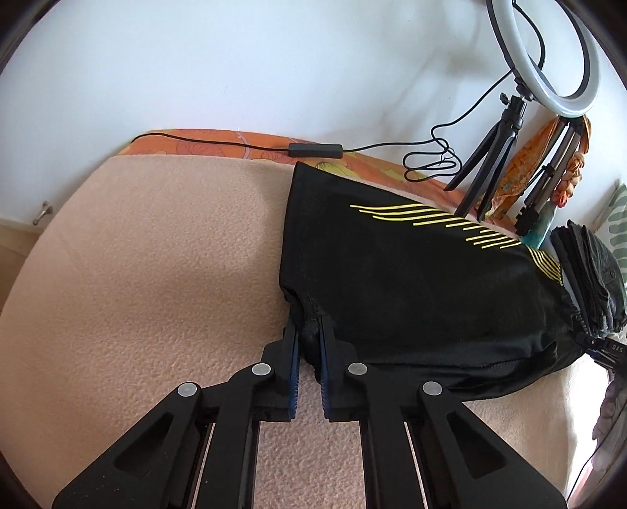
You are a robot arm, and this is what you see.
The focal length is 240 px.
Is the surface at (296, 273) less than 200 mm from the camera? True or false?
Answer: True
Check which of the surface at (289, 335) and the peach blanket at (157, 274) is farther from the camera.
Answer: peach blanket at (157, 274)
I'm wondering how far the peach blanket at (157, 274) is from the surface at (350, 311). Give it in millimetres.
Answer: 135
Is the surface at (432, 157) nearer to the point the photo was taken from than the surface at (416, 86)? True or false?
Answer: False
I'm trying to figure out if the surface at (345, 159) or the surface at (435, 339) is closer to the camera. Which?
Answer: surface at (435, 339)
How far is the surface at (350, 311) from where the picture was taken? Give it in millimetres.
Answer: 153
